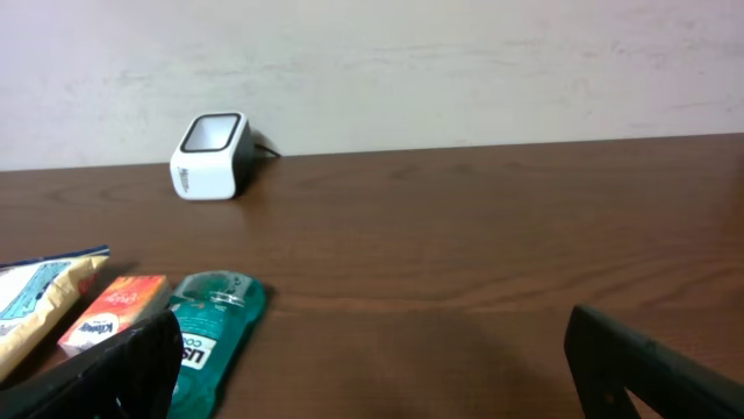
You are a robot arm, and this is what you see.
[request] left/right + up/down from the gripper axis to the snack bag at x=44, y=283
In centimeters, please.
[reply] Move 28.0 centimeters to the left and 12.1 centimeters down.
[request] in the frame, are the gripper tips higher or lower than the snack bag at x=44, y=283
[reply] In the frame, the gripper tips appear lower than the snack bag at x=44, y=283.
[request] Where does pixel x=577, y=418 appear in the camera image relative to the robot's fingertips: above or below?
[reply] Pixel x=577, y=418 appears below the robot's fingertips in the camera image.
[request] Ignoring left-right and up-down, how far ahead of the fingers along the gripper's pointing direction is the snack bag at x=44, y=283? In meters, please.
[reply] About 0.191 meters.
